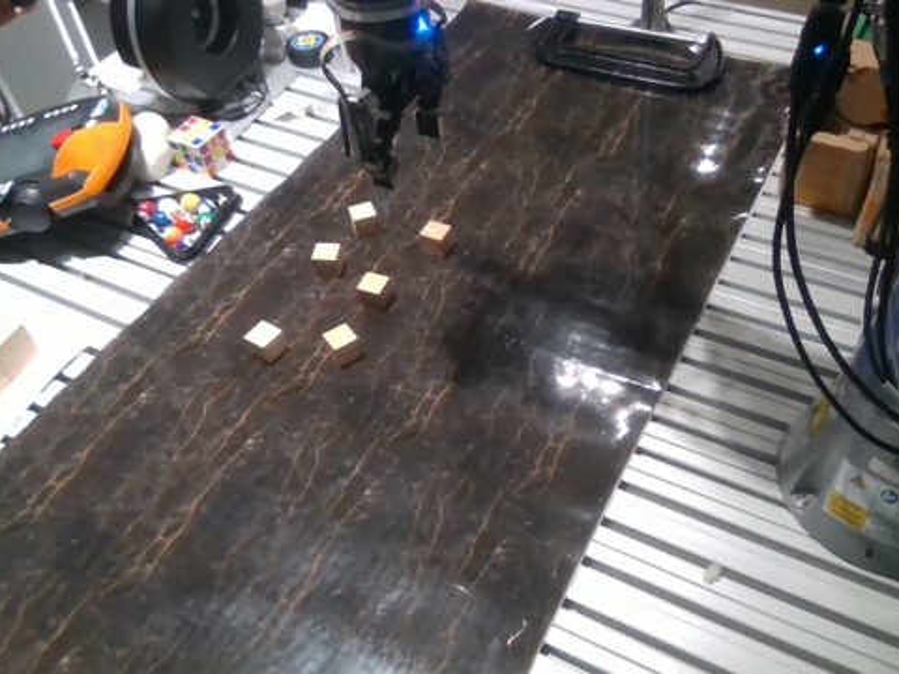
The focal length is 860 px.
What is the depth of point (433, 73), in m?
0.839
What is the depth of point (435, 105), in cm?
83.5
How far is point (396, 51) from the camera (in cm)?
71.8
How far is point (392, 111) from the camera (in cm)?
76.1
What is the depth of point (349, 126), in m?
0.742
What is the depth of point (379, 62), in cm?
72.4
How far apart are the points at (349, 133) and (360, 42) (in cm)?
7.7
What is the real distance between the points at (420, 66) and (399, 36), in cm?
7.8
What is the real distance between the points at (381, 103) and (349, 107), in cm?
3.5
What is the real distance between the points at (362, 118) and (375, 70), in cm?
4.3
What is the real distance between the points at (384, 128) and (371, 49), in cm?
7.3
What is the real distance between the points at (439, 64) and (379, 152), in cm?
11.7
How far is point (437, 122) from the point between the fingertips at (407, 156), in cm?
4.6
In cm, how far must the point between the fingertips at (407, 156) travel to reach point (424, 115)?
4.7
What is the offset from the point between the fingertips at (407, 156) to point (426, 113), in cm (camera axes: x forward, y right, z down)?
0.8, 1.7, -4.4
